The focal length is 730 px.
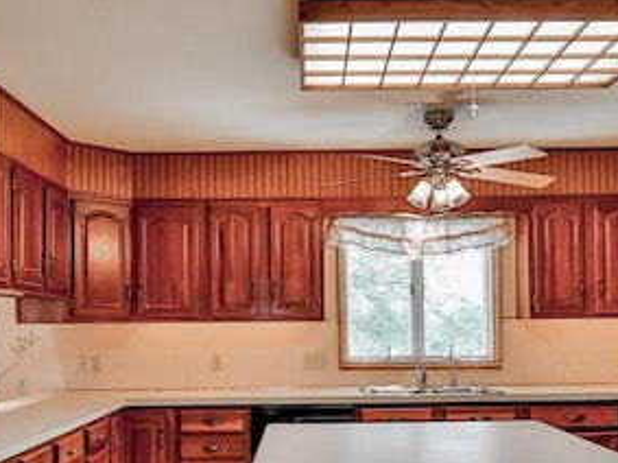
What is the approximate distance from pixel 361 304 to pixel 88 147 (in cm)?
205

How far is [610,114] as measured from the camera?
410 cm

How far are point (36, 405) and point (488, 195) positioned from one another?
314 centimetres

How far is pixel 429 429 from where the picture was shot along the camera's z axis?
2782 millimetres

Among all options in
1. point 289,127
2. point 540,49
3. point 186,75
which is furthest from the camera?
point 289,127

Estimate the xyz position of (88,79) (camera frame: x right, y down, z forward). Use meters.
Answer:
(-1.01, -0.68, 3.50)

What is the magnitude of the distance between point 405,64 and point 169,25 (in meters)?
0.93

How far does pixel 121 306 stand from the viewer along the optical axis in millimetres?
4684

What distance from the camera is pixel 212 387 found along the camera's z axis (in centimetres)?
493

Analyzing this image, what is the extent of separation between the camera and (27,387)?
474cm

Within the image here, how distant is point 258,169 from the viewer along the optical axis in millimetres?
4917

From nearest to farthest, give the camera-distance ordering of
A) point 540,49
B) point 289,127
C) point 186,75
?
1. point 540,49
2. point 186,75
3. point 289,127

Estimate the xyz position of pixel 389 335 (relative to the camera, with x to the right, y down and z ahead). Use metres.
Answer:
(0.56, 0.72, 5.02)

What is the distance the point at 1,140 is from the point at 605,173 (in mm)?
3666

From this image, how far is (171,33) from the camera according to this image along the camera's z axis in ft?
9.69

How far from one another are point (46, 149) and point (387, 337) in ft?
8.09

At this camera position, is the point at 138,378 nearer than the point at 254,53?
No

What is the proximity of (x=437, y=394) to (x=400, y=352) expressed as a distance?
0.66 metres

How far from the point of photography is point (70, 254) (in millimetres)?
4571

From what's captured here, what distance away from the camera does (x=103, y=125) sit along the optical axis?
14.1 feet

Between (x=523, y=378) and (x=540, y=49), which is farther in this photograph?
(x=523, y=378)

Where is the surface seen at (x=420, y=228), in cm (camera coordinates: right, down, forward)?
(75, -1, 492)
